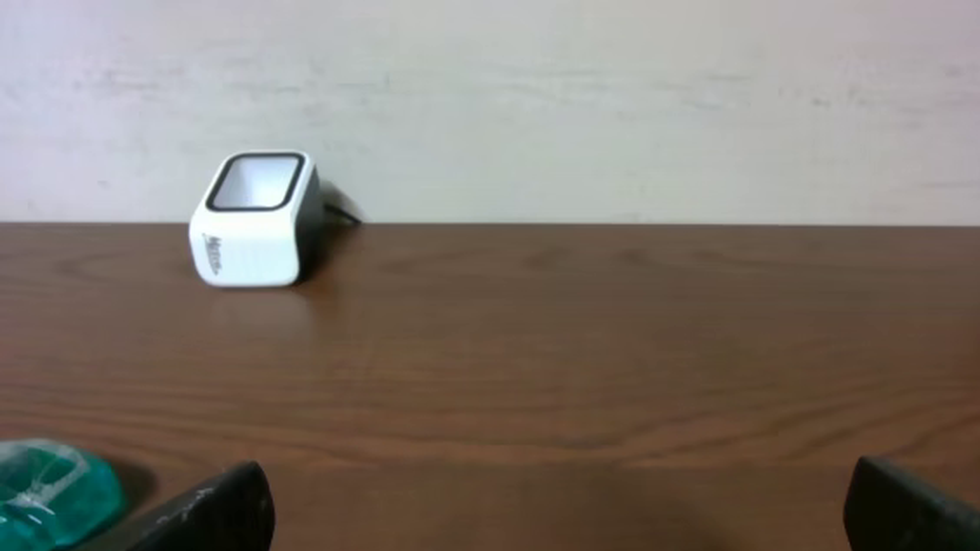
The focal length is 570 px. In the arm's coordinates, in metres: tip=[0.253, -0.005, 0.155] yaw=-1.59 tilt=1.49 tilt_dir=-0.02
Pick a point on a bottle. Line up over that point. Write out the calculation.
Bottle: pixel (52, 506)
Spot straight below the gripper: below the picture
Offset right in the picture ≈ -0.224 m
Offset up in the picture ≈ 0.109 m
Picture right, in the arm's axes = (cos(yaw), sin(yaw)) = (cos(-1.59), sin(-1.59)) = (-0.019, -1.000)
Picture up, in the arm's axes = (-sin(yaw), cos(yaw)) = (1.000, -0.019)
Move = offset right × picture right + offset up × picture up = -0.224 × (-0.019, -1.000) + 0.109 × (1.000, -0.019) = (0.113, 0.222) m
New position = tip + move = (0.253, -0.005) + (0.113, 0.222) = (0.366, 0.217) m
Length of the move = √(0.113² + 0.222²) = 0.249 m
Lined up before moving (within 0.02 m)? 0.249 ≥ 0.02, so no
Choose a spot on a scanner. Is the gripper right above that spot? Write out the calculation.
Scanner: pixel (254, 221)
Spot straight below the gripper: below the picture
Offset right in the picture ≈ -0.244 m
Offset up in the picture ≈ 0.367 m
Picture right, in the arm's axes = (cos(yaw), sin(yaw)) = (cos(-1.59), sin(-1.59)) = (-0.019, -1.000)
Picture up, in the arm's axes = (-sin(yaw), cos(yaw)) = (1.000, -0.019)
Move = offset right × picture right + offset up × picture up = -0.244 × (-0.019, -1.000) + 0.367 × (1.000, -0.019) = (0.372, 0.237) m
New position = tip + move = (0.253, -0.005) + (0.372, 0.237) = (0.625, 0.232) m
Length of the move = √(0.372² + 0.237²) = 0.441 m
Lined up (within 0.02 m)? 0.441 ≥ 0.02, so no
